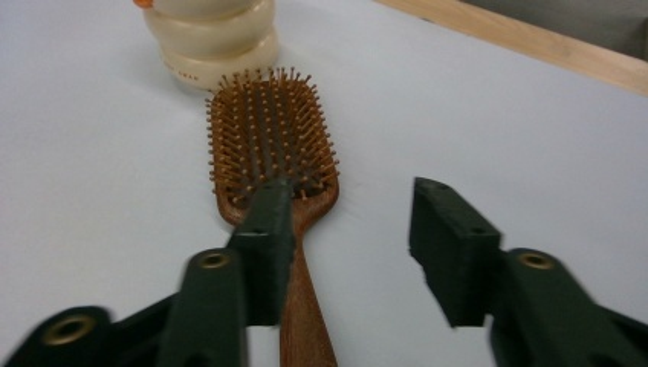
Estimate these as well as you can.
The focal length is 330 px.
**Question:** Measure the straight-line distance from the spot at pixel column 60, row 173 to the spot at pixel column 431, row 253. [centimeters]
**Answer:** 27.1 cm.

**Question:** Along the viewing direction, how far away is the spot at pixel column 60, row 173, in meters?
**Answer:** 0.242 m.

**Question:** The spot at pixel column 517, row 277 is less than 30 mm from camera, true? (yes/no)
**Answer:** No.

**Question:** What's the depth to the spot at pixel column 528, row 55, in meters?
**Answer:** 0.363 m.

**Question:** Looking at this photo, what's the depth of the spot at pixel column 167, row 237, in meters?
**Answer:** 0.219 m.

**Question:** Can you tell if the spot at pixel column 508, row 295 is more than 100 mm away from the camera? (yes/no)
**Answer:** No.

